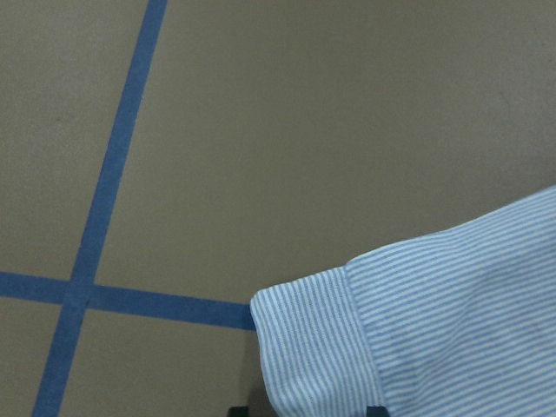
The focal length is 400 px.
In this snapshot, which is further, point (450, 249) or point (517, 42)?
point (517, 42)

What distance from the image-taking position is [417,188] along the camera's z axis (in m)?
0.186

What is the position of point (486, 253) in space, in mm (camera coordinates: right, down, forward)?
(86, 18, 168)

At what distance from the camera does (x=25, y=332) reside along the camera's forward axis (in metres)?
0.163

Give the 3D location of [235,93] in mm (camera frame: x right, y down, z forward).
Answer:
(-21, -58, 199)

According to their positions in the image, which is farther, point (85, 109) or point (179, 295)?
point (85, 109)

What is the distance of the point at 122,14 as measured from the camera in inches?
8.39

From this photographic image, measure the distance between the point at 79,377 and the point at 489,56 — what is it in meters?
0.243

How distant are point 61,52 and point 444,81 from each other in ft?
0.639

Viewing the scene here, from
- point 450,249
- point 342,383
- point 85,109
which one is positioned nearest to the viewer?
point 342,383

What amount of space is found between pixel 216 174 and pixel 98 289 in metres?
0.070

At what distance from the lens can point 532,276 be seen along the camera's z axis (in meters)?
0.167

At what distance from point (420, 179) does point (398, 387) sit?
0.297ft

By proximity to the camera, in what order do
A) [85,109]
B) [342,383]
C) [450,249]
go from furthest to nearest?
[85,109] → [450,249] → [342,383]

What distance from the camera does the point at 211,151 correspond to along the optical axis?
0.190m

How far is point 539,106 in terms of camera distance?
0.200 metres

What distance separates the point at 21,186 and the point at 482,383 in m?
0.211

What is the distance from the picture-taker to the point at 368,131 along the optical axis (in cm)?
19.4

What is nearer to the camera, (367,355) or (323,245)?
(367,355)

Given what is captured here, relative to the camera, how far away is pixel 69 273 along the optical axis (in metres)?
0.171

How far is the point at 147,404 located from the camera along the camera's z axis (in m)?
0.156

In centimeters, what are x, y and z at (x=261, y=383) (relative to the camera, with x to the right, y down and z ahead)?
(-0.7, 6.8, 15.9)

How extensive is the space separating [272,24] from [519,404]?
0.205m
